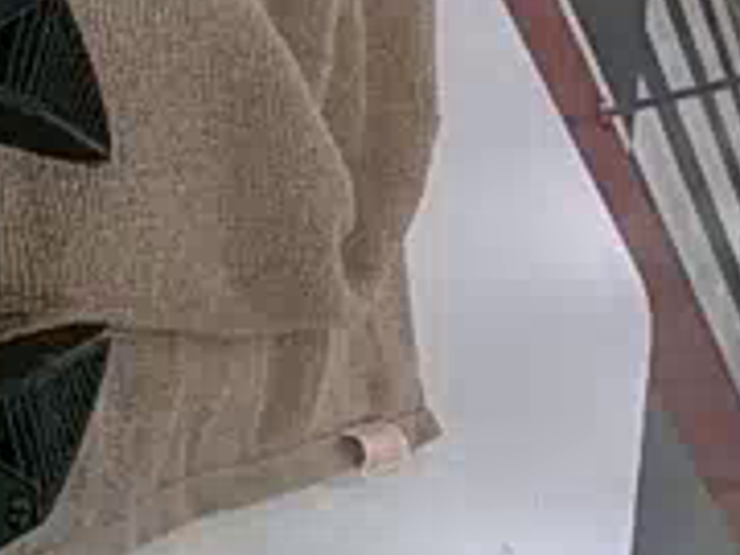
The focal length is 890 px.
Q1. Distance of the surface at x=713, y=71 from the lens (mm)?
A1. 5656

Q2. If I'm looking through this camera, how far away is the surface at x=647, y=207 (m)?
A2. 3.813

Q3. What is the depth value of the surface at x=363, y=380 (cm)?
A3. 36.3

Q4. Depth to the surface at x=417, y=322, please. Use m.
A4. 0.426

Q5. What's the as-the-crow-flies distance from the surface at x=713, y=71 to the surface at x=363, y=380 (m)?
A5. 5.915

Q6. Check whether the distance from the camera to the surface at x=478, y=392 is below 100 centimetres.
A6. yes

